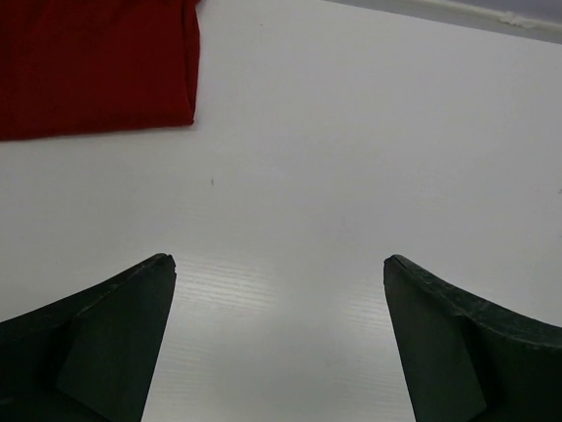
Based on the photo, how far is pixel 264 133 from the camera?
1.291 ft

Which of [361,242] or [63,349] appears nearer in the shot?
[63,349]

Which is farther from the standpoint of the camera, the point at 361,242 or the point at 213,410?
the point at 361,242

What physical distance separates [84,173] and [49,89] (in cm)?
8.8

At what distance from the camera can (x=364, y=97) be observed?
41.1cm

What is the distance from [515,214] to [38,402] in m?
0.424

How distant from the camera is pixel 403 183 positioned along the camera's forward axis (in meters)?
0.386

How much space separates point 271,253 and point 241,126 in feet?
0.442

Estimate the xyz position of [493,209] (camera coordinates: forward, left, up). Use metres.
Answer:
(0.382, -0.218, 0.001)

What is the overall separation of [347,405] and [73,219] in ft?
0.984

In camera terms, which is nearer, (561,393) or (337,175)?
(561,393)

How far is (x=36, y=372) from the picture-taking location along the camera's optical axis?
2.83 inches

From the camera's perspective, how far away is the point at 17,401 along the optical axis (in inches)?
2.65

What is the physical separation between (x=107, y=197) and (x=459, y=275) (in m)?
0.345

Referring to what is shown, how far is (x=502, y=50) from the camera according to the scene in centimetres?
43.8

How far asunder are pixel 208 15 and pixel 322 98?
0.524 feet

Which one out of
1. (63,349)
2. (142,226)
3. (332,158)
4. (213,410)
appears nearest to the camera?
(63,349)

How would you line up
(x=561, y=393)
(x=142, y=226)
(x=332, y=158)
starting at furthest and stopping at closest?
(x=332, y=158)
(x=142, y=226)
(x=561, y=393)

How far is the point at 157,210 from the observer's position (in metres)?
0.365

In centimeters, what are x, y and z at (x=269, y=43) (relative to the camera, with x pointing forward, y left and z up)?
(42.4, 1.2, 18.4)

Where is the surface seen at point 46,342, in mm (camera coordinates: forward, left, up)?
(75, 46, -26)

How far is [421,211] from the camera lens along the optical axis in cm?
37.8

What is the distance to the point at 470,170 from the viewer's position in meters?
0.394
